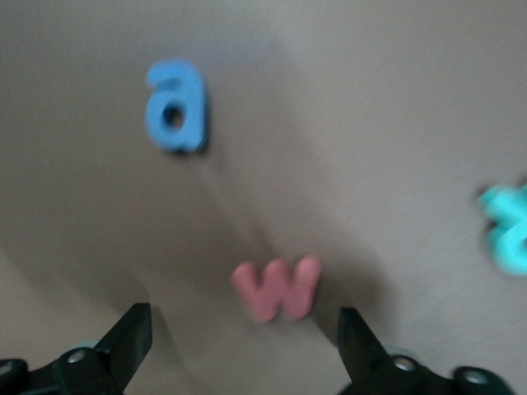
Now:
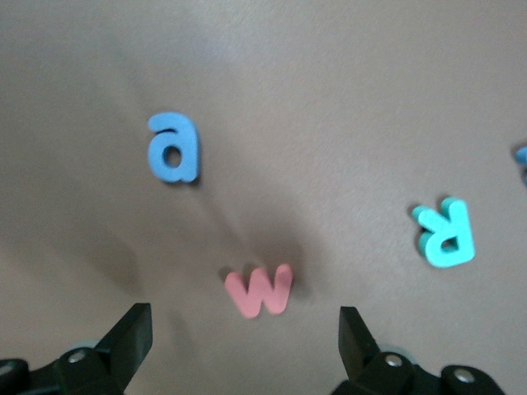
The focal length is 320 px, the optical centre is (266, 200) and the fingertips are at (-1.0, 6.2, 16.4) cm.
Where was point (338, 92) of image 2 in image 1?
[382, 39]
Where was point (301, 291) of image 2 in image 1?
[329, 293]
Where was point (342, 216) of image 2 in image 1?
[386, 197]
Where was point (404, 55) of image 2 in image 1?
out of view
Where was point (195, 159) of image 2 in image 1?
[202, 118]
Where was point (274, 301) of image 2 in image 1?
[295, 302]
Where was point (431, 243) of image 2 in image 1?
[504, 242]
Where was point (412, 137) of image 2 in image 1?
[484, 99]
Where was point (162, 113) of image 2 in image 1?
[164, 59]
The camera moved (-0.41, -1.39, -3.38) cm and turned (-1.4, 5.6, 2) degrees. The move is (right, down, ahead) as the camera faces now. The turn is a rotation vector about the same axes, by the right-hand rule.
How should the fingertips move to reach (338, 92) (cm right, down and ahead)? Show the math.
Match in image 1: (382, 39)
Lens distortion: small
Without the rotation = (382, 39) rotated by (1.4, -5.6, -2) degrees = (343, 31)
Parallax in y = 31 - 92 = -61 px
Pixels from centre = 31 - 200 = -169 px
Depth = (focal length * move down - pixels from centre * move ahead) / parallax = (320 * (-1.39) - (-169) * (-3.38)) / (-61) = (-444.8 - 571.22) / (-61) = -1016.02 / (-61) = 16.7 cm
Right of the camera = (x - centre x) * depth / focal length = (338 - 266) * 16.7 / 320 = 3.8 cm
Down from the camera = (y - centre y) * depth / focal length = (92 - 200) * 16.7 / 320 = -5.6 cm
From the fingertips = (right, down, depth) - fingertips = (3.8, -5.6, 16.7) - (-1.0, 6.2, 16.4) = (4.8, -11.8, 0.3) cm
Between the fingers? no
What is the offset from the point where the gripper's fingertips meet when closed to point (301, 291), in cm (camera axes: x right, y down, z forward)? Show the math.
Match in image 1: (329, 293)
Lens distortion: small
Without the rotation = (329, 293) rotated by (1.4, -5.6, -2) degrees = (300, 282)
Parallax in y = 282 - 291 = -9 px, too small to triangulate
Estimated depth ≈ 17.5 cm
Right of the camera = (x - centre x) * depth / focal length = (301 - 266) * 17.5 / 320 = 1.9 cm
Down from the camera = (y - centre y) * depth / focal length = (291 - 200) * 17.5 / 320 = 5.0 cm
From the fingertips = (right, down, depth) - fingertips = (1.9, 5.0, 17.5) - (-1.0, 6.2, 16.4) = (2.9, -1.2, 1.1) cm
Between the fingers? maybe
